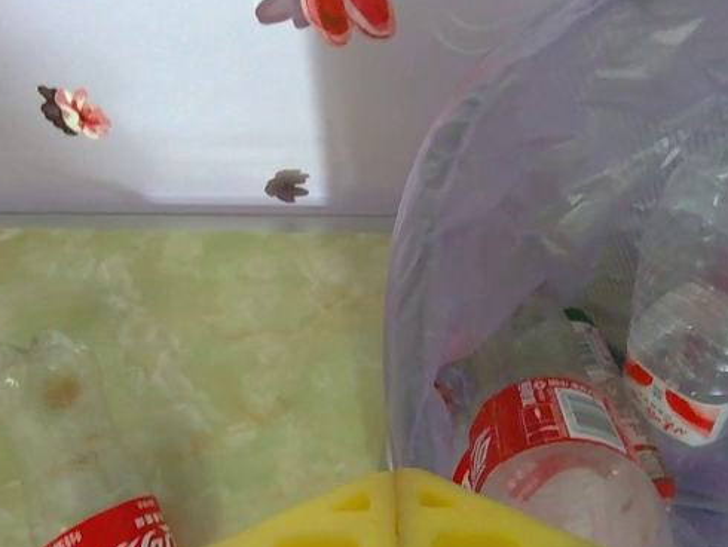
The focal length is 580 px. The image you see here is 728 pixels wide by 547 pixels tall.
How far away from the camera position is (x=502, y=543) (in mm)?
70

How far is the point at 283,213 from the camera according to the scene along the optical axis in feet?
1.50

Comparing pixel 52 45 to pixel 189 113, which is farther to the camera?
pixel 189 113

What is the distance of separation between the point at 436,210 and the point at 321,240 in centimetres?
32.3

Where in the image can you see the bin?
[470,213]

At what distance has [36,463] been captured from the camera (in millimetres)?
359

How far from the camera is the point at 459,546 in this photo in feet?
0.23

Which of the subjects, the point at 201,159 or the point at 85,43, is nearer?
the point at 85,43

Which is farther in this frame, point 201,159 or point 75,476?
point 201,159

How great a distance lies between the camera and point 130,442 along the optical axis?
0.37 metres

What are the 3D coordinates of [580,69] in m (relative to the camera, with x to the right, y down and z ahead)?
(0.070, -0.066, 0.184)

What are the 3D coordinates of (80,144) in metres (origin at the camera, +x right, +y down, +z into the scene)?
(-0.185, -0.084, 0.383)

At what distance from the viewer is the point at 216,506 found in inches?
13.99

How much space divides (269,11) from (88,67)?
4.42 inches

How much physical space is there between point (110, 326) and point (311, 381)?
14.2cm

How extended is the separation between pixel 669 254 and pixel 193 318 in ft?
0.99

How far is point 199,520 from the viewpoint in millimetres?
351

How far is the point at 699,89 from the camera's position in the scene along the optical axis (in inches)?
7.97
